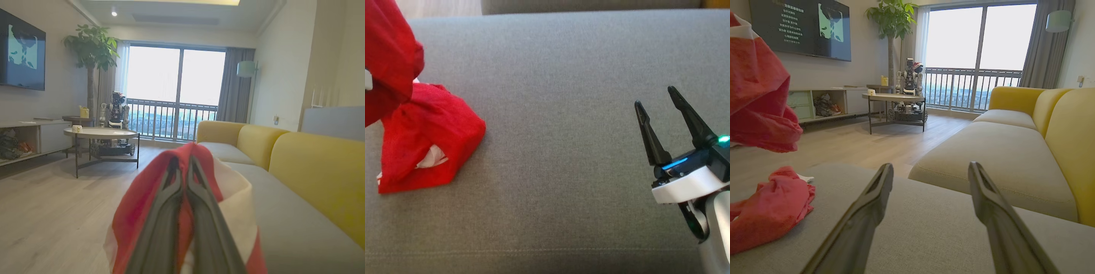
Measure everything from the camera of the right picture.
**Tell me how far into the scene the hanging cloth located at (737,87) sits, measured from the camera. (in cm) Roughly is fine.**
27 cm

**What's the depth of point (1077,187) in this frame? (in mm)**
557 mm

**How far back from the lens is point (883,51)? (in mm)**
3717 mm

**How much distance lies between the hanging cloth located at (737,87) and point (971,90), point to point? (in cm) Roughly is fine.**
403 cm

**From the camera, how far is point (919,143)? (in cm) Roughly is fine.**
211 cm

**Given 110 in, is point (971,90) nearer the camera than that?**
No

